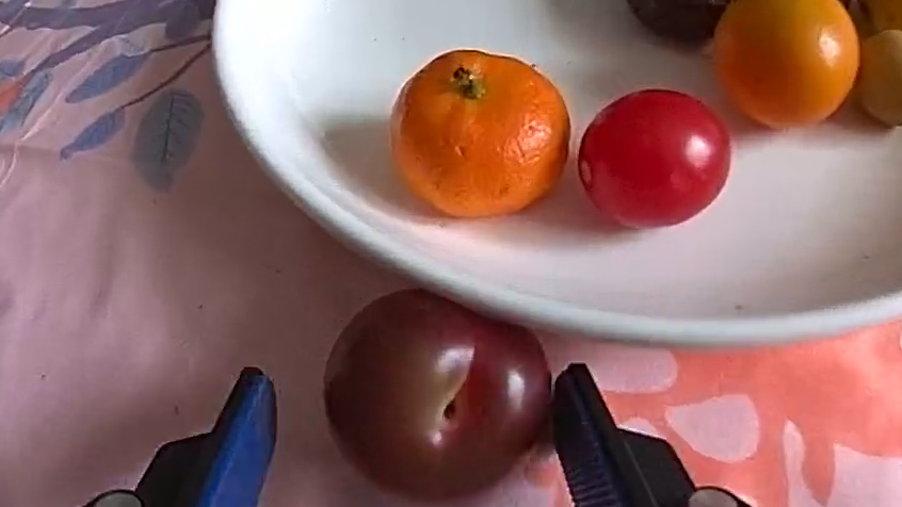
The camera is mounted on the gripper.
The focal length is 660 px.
<question>narrower than 2 centimeters, the dark red plum? Yes or no?</question>
<answer>no</answer>
<question>Any idea how wide the mandarin is? I need it in cm.</question>
<answer>3.8 centimeters, roughly.</answer>
<question>Which lies at a shorter distance from the camera: the dark red plum or the mandarin?</question>
<answer>The dark red plum is in front.</answer>
<question>depth from camera for the pink tablecloth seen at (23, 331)
I need it in cm.</question>
<answer>It's 16.8 centimeters away.</answer>
